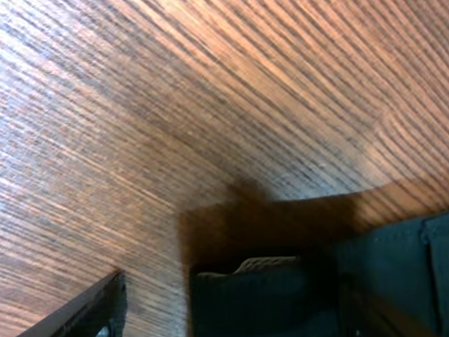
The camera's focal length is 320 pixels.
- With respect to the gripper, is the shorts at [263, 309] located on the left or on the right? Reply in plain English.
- In the photo, the shorts at [263, 309] is found to the right of the gripper.
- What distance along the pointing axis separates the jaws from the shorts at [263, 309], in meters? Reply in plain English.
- The axial distance from the jaws to the shorts at [263, 309] is 0.006 meters.
